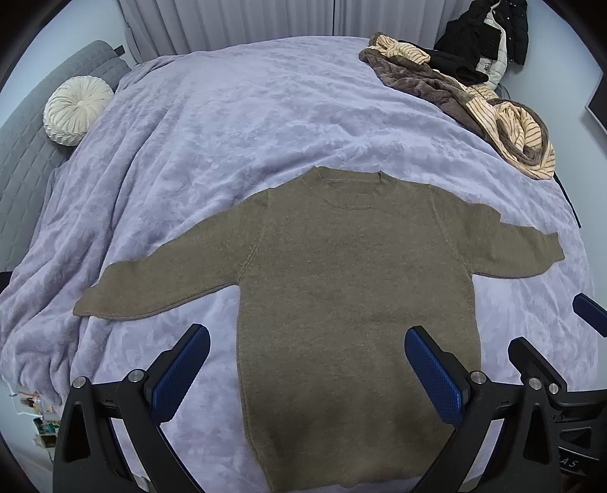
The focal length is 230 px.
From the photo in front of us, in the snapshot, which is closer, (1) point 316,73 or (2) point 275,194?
(2) point 275,194

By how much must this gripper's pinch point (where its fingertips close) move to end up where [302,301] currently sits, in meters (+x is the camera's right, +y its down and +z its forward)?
(-0.005, 0.030, 0.221)

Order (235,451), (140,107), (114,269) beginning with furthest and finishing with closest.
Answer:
(140,107), (114,269), (235,451)

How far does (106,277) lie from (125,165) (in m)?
0.333

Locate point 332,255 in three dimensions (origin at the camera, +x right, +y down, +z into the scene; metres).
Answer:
(0.044, -0.005, 0.376)

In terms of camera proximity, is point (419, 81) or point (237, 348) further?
point (419, 81)

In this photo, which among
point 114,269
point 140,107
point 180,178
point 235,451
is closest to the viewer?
point 235,451

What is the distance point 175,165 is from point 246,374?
1.551 feet

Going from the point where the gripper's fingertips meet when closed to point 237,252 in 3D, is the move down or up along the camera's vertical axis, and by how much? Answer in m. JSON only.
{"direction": "up", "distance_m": 0.045}

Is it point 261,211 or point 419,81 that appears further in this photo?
point 419,81

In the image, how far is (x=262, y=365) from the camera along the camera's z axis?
313 mm

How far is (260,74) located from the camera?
2.106 feet

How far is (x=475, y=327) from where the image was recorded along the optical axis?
31.0 centimetres

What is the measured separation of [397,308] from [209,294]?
30.6cm

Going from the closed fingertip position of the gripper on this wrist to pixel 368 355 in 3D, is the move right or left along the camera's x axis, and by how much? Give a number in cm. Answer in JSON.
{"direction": "right", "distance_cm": 9.3}

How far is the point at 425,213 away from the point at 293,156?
11.20 inches

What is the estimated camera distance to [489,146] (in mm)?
454

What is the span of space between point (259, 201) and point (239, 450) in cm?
43.5

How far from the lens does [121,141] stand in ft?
1.603

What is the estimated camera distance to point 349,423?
0.887 feet

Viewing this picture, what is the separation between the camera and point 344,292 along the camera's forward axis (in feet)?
1.162

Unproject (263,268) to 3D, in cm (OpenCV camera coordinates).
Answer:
(-6.8, 1.5, 37.2)

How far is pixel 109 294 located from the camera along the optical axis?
0.336 meters

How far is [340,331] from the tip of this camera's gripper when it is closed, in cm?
21.9

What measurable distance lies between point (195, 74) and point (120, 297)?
3.192ft

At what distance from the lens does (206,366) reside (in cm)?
31.9

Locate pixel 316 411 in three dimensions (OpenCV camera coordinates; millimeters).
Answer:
(16, 217, 282)
